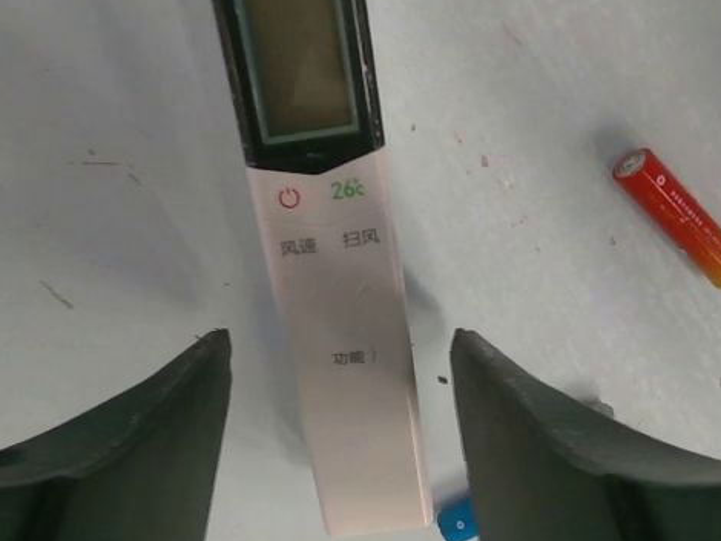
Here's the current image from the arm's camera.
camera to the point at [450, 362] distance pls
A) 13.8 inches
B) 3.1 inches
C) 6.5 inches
C) 6.5 inches
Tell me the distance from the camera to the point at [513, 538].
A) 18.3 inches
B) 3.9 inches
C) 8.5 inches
B) 3.9 inches
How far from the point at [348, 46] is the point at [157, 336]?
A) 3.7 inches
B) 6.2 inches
A) 3.7 inches
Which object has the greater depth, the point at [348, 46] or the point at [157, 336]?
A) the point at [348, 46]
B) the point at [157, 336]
B) the point at [157, 336]
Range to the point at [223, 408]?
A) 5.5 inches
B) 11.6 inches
A) 5.5 inches
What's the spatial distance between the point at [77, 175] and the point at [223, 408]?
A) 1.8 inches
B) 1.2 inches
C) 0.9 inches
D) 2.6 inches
D) 2.6 inches
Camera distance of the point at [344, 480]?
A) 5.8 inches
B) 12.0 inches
A) 5.8 inches
